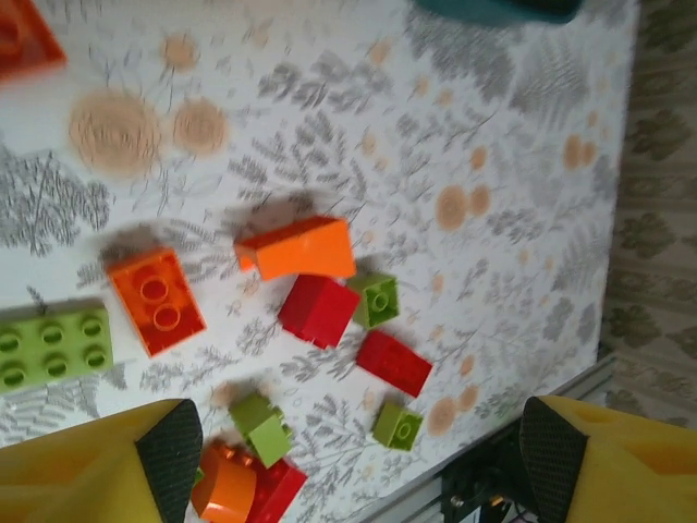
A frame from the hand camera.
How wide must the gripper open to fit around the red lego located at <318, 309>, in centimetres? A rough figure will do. 4
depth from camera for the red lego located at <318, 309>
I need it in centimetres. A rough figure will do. 26
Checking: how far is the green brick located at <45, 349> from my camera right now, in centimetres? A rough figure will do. 20
